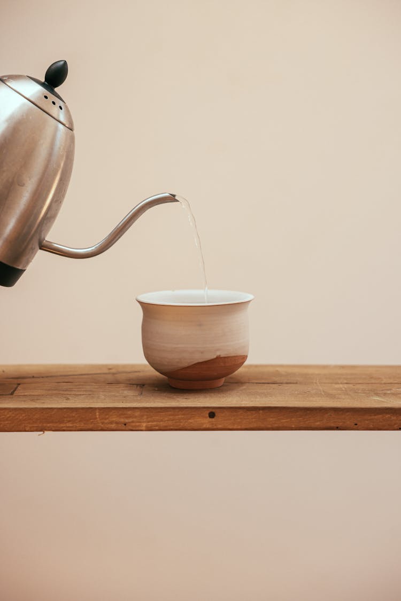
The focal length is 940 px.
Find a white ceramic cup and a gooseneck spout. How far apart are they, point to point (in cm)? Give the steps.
White ceramic cup: at (195, 335), depth: about 76.6 cm
Gooseneck spout: at (112, 233), depth: about 79.4 cm
Offset across the image: about 11.1 cm
Depth offset = 79.4 - 76.6 = 2.8 cm
Total distance = sqrt(offset across the image^2 + depth offset^2) = sqrt(11.1^2 + 2.8^2) = 11.4 cm
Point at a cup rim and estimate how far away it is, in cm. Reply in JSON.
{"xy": [149, 302], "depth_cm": 77.9}
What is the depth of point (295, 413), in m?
0.751
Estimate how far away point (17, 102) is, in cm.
72.5
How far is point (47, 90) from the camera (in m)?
0.744
